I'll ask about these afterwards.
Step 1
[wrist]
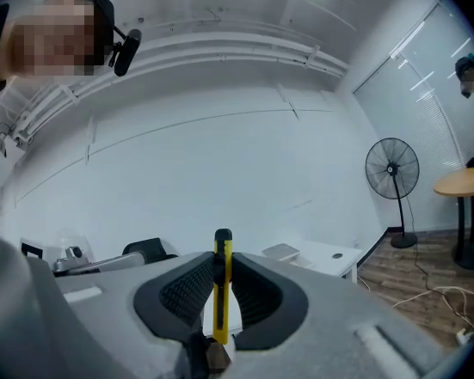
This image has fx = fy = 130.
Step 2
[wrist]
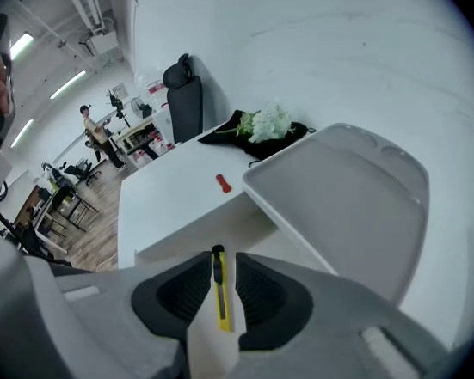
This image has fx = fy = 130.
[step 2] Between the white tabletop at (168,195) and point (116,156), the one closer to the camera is the white tabletop at (168,195).
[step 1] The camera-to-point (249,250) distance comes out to one hundred one centimetres.
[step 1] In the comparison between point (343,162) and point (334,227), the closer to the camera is point (334,227).
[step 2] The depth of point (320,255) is eight centimetres.
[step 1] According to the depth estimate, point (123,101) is one hundred one centimetres from the camera.
